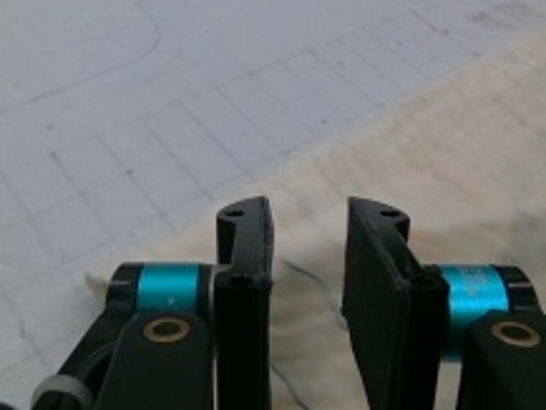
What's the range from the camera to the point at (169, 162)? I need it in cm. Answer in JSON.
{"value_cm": 21.5}
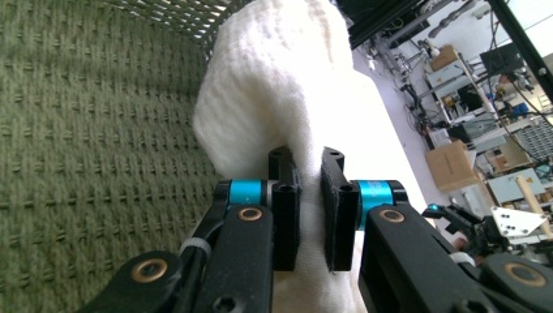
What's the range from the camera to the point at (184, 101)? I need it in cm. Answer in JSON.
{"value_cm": 28.4}
